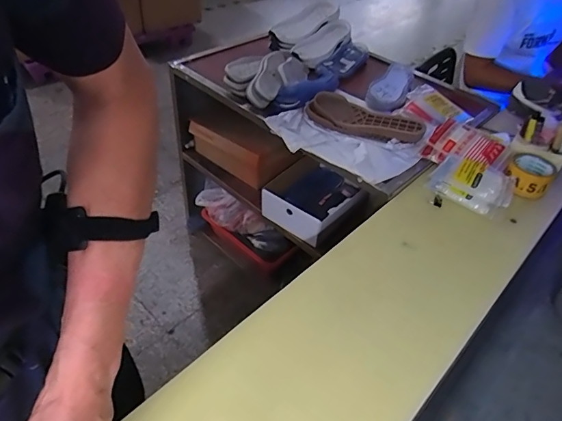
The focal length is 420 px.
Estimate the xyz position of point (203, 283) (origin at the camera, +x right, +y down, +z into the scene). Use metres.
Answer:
(-0.292, 0.277, 1.569)

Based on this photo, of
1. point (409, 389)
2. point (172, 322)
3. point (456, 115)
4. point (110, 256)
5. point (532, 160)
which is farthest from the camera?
point (172, 322)

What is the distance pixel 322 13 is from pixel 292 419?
1.15m

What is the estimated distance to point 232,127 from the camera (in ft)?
4.28

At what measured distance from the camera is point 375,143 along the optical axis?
97.4cm

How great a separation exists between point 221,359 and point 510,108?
102.3 centimetres

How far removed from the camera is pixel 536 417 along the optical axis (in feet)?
2.03

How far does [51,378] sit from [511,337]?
67.9cm

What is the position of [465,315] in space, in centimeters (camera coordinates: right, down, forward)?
(28.6, 16.3, 64.8)

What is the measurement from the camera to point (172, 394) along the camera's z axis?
0.59 metres

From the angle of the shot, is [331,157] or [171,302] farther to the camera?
[171,302]

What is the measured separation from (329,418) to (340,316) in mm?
159

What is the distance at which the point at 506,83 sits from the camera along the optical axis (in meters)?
1.17

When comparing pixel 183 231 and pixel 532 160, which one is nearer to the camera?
pixel 532 160

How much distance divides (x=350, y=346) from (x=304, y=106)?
0.63m

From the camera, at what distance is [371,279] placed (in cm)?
74.0

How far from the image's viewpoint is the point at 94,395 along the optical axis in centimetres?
33.4

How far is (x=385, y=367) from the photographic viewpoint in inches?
24.45

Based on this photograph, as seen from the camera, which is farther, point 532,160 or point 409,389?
point 532,160

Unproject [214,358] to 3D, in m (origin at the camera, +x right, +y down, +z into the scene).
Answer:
(-0.102, 0.227, 0.639)

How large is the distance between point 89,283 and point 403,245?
1.995 feet

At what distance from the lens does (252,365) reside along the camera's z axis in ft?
2.11

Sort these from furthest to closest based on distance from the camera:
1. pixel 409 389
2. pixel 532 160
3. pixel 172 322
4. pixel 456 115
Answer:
1. pixel 172 322
2. pixel 456 115
3. pixel 532 160
4. pixel 409 389
